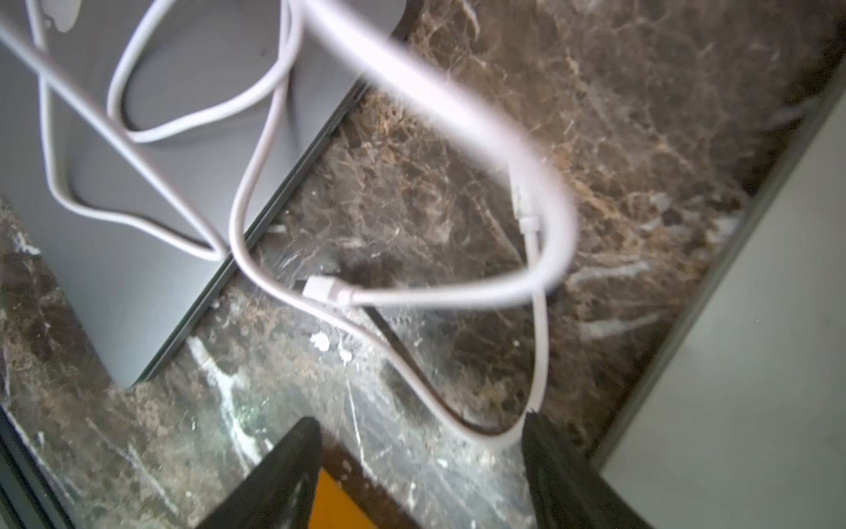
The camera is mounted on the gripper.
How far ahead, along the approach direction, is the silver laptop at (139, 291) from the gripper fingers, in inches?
2.2 in.

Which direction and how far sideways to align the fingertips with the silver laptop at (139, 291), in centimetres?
Left: 13.6 cm.

